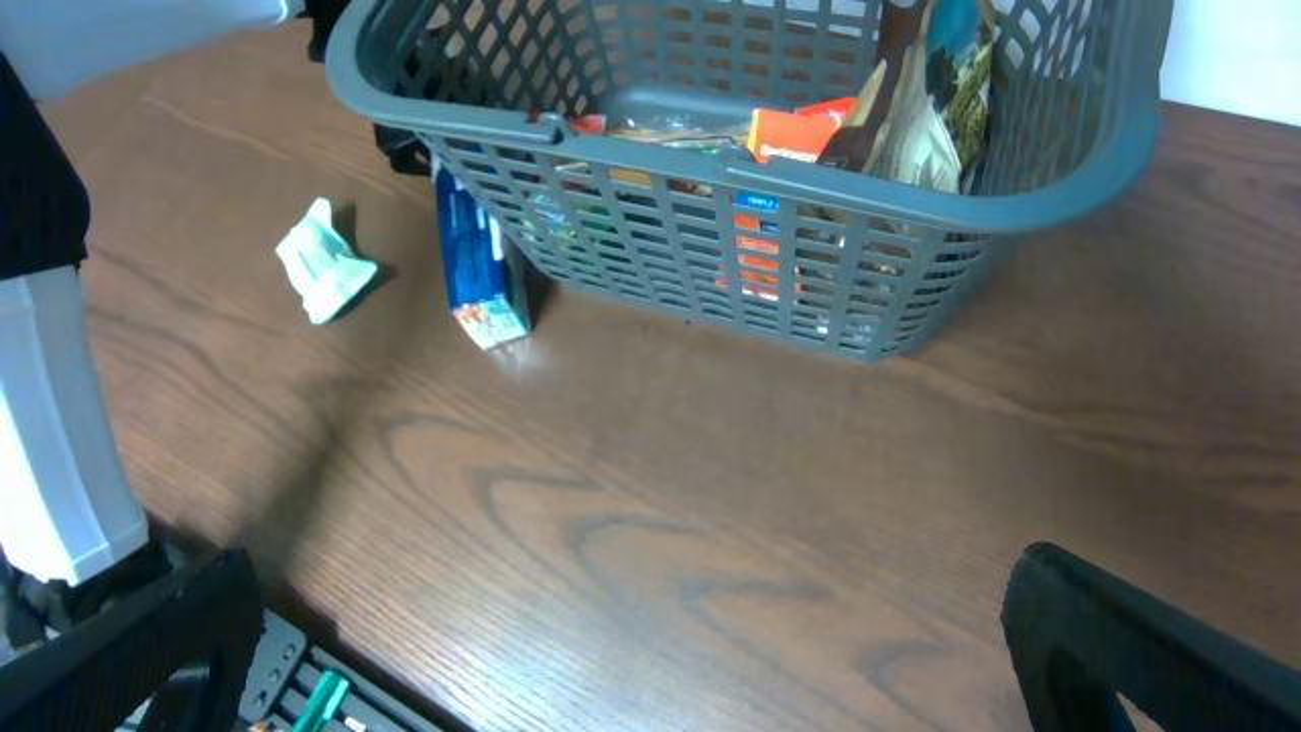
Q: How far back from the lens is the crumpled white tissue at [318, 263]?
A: The distance between the lens and the crumpled white tissue at [318, 263] is 24.9 inches.
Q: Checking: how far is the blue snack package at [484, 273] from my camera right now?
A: The blue snack package at [484, 273] sits 21.8 inches from the camera.
